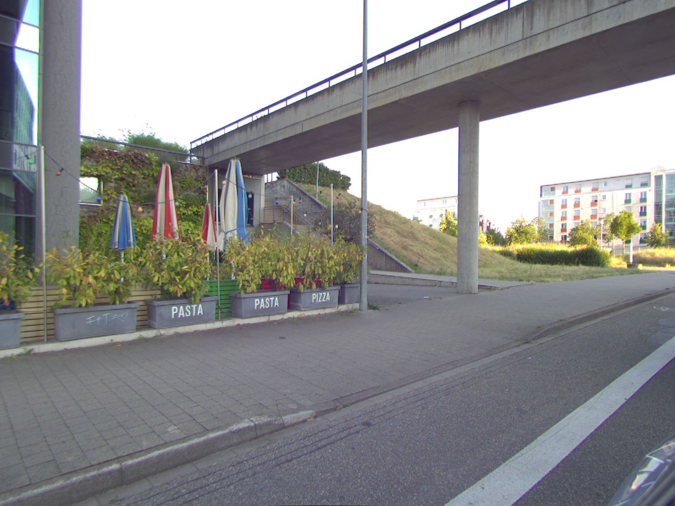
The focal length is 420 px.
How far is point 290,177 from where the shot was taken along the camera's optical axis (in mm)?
27692

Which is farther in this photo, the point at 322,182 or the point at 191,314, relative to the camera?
the point at 322,182

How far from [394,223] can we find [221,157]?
41.2 ft

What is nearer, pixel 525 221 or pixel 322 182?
pixel 322 182

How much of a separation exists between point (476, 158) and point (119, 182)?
15.2 m

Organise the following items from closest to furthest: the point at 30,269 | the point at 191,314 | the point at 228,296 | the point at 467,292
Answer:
the point at 30,269 → the point at 191,314 → the point at 228,296 → the point at 467,292

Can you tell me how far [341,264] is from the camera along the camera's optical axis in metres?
8.46

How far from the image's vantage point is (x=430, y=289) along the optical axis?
529 inches

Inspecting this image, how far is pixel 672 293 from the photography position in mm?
13862

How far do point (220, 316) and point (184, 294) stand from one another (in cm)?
80

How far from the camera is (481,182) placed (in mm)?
12706

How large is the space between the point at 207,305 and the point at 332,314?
253 centimetres

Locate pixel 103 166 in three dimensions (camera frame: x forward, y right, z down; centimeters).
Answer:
(1790, -1019, -363)

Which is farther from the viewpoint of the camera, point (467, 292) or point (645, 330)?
point (467, 292)

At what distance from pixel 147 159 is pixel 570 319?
18.1 m

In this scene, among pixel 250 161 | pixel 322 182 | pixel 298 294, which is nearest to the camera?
pixel 298 294

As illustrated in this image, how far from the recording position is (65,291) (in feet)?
18.0

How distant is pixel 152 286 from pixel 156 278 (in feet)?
0.62

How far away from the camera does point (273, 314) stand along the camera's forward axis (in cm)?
769

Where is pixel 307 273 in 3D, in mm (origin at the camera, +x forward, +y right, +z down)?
(7945, -575, 373)

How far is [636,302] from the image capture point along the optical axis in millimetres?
11260

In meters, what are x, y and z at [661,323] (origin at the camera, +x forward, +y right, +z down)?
(8.43, 6.33, 1.32)

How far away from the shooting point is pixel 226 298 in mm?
7527
